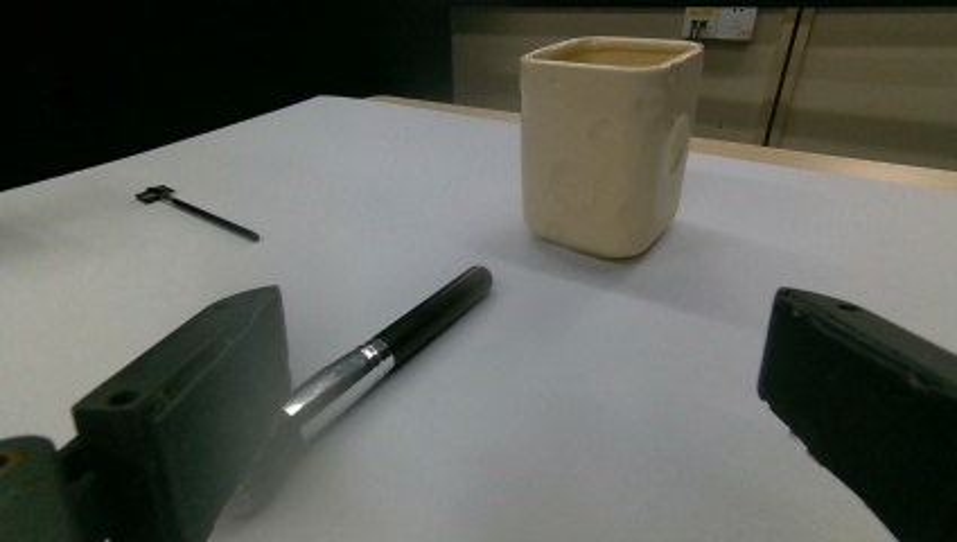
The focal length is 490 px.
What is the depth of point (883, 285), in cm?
24.9
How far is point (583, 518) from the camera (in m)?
0.161
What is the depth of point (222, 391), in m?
0.067
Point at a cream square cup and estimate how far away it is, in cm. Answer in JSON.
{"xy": [610, 86], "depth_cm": 23.1}
